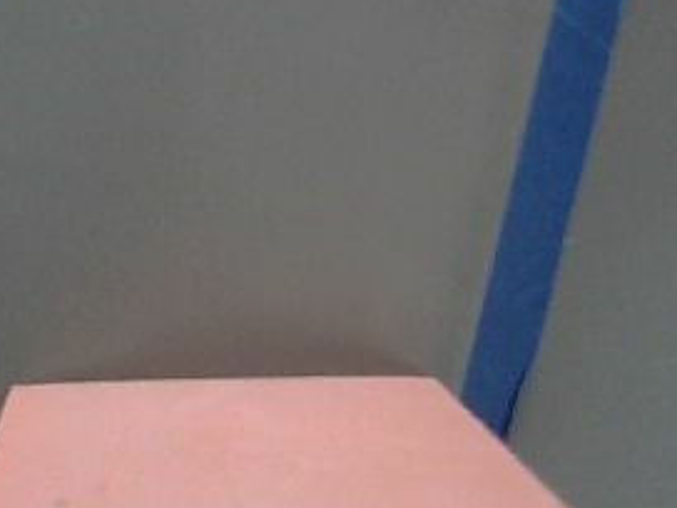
Question: Estimate the camera's range to the point at (192, 212).
Answer: 165 millimeters

Question: What is the distance between the camera and the point at (100, 404)?
Answer: 156 millimeters

Question: I want to know how far the point at (421, 153) is from the camera.
Answer: 169 millimeters

Question: Less than 200 millimeters between the lens and the point at (401, 123)? True or false?
Answer: true

